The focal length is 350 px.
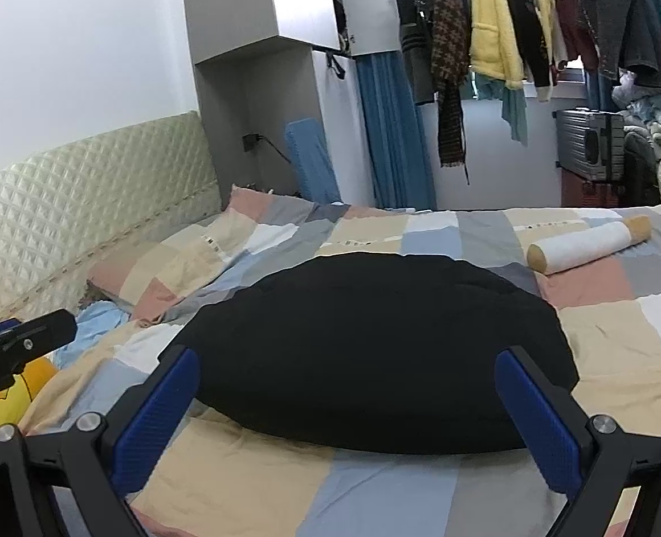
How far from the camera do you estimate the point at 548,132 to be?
1995 millimetres

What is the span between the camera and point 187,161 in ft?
4.410

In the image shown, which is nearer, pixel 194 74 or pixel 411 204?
pixel 194 74

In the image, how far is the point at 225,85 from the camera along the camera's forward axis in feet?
5.128

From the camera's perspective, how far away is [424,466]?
1.177 feet

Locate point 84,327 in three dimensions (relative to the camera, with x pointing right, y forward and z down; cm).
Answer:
(-68.2, 78.8, 17.3)

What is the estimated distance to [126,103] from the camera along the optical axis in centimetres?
111.3

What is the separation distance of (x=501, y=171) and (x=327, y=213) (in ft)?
5.417

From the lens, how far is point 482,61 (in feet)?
3.822

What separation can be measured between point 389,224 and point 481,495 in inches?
35.78

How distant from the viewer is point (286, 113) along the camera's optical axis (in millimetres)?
1683

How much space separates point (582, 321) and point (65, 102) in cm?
156.0

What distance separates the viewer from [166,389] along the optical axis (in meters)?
0.090

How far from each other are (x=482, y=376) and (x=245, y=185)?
66.35 inches

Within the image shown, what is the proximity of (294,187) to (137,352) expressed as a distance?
4.528 ft

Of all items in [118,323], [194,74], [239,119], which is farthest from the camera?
[239,119]

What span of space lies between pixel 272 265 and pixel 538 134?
2.155 m

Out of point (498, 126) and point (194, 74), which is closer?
point (194, 74)

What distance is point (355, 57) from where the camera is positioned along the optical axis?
2085 mm

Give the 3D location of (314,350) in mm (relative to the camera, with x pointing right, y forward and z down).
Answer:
(-19, 408, 97)

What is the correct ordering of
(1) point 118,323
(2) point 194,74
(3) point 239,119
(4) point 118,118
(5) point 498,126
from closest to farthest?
(1) point 118,323 → (4) point 118,118 → (2) point 194,74 → (3) point 239,119 → (5) point 498,126

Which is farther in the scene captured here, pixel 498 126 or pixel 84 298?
pixel 498 126

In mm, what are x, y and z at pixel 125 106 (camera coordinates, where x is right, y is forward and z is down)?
(-824, 1109, -624)
